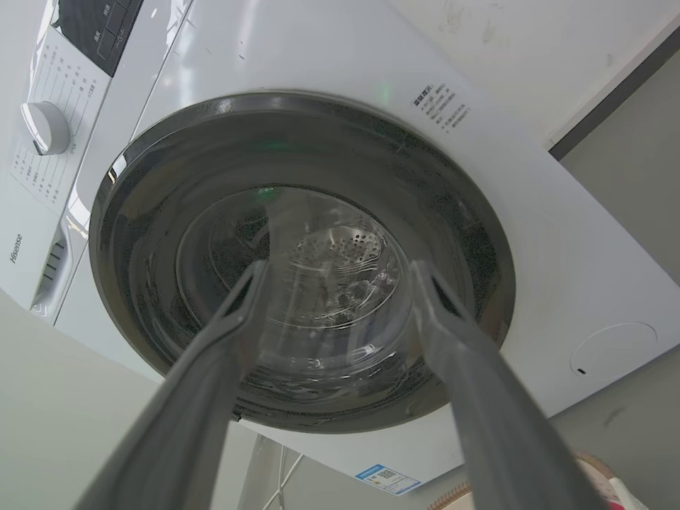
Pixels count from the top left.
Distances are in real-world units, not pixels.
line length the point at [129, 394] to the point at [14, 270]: 0.833 metres.
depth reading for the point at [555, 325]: 0.475 metres.
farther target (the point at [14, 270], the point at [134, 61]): The point at [14, 270].
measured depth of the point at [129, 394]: 1.144 metres.
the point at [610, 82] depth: 0.849 metres.
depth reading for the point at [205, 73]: 0.331 metres.
